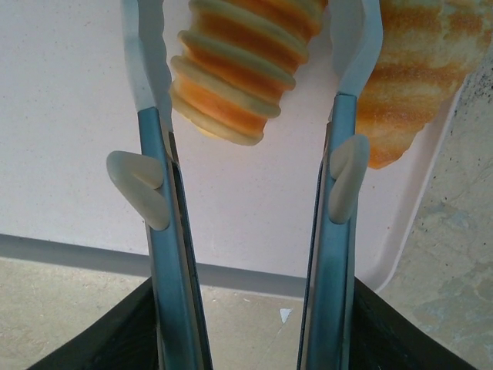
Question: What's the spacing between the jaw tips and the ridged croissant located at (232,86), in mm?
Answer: 86

